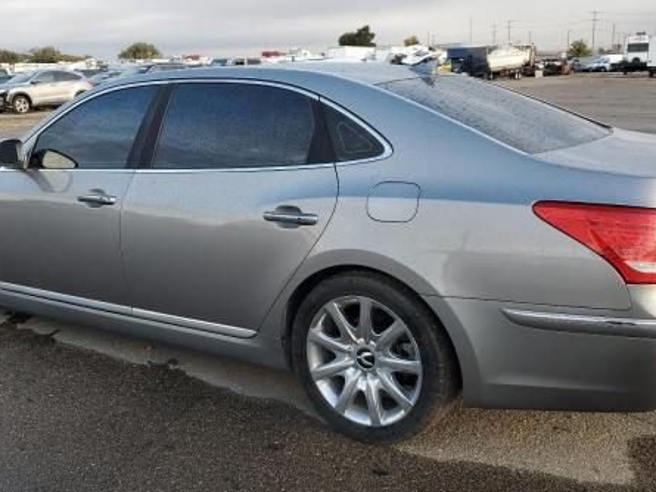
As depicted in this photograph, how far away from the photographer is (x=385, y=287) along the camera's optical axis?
302 cm

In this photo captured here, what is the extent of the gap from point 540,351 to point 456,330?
0.31 meters

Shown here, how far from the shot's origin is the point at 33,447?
3.29m

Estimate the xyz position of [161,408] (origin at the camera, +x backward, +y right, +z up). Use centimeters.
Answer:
(-362, -79, -77)

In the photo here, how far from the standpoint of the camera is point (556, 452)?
313cm

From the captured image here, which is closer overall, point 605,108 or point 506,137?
point 506,137

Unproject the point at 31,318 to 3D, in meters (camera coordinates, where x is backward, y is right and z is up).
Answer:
(-4.90, -1.90, -0.47)

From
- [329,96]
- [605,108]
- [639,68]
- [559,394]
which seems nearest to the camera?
[559,394]

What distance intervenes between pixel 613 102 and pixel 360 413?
2452 centimetres

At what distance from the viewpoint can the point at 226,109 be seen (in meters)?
3.66

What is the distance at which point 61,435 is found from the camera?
3.39 metres

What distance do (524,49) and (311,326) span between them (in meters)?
62.8

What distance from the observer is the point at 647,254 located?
104 inches

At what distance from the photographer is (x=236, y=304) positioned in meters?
3.50

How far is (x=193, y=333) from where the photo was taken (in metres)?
3.71

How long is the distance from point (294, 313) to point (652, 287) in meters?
1.47

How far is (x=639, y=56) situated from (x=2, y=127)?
61203mm

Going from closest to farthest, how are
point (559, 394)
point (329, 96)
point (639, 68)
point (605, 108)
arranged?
point (559, 394), point (329, 96), point (605, 108), point (639, 68)

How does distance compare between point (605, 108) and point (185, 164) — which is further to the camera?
point (605, 108)

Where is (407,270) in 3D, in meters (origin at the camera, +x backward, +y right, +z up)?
(-2.94, 0.31, -0.09)

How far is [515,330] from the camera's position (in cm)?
281

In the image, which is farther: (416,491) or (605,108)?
(605,108)

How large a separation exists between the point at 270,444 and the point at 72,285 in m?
1.57
